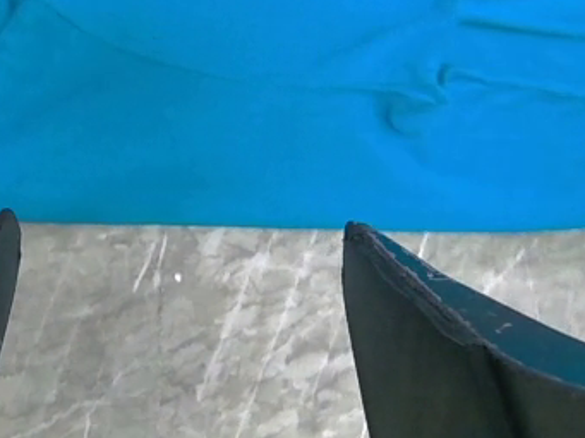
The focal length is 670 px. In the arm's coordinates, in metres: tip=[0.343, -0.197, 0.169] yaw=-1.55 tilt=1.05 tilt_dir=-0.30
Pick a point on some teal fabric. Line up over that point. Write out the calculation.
Teal fabric: at (244, 12)
Spot straight below the gripper: (15, 221)
Gap right in the picture ~ 0.102 m
Gap up in the picture ~ 0.102 m
Picture right, in the arm's axes = (cos(yaw), sin(yaw)) = (cos(-1.55), sin(-1.55)) = (0.021, -1.000)
Picture up, in the arm's axes = (-sin(yaw), cos(yaw)) = (1.000, 0.021)
Move = gap right * picture right + gap up * picture up = 0.102 * (0.021, -1.000) + 0.102 * (1.000, 0.021) = (0.104, -0.100) m
Target = tip + move = (0.343, -0.197) + (0.104, -0.100) = (0.447, -0.297) m
Length of the move = sqrt(0.104**2 + (-0.100)**2) = 0.144 m
Already lined up (within 0.02 m)? 0.144 >= 0.02, so no
